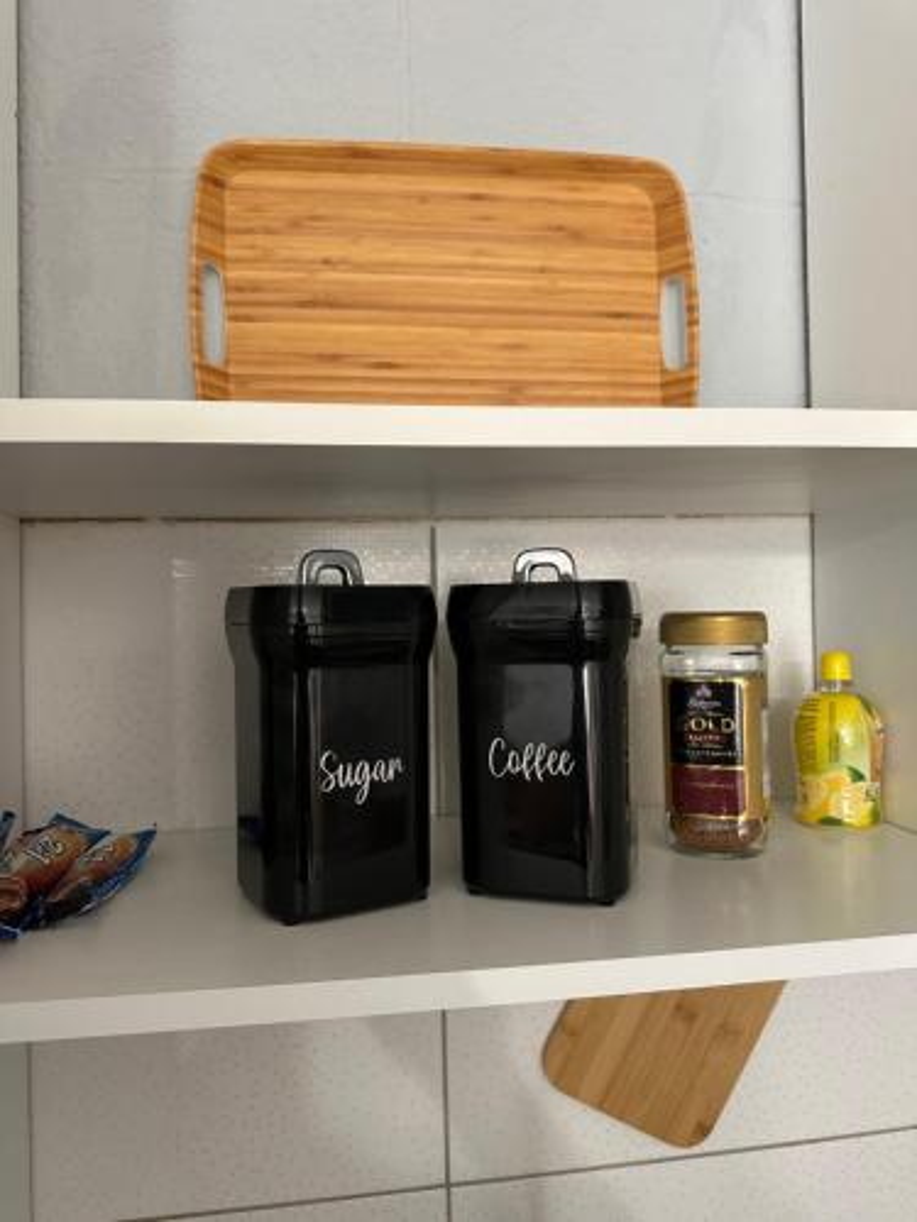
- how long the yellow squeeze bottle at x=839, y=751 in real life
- about 5in
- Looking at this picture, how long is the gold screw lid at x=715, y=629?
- about 3in
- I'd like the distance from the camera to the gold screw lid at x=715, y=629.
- about 38in
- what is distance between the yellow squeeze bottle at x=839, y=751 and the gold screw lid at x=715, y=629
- about 6in
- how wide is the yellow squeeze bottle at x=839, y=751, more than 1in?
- yes
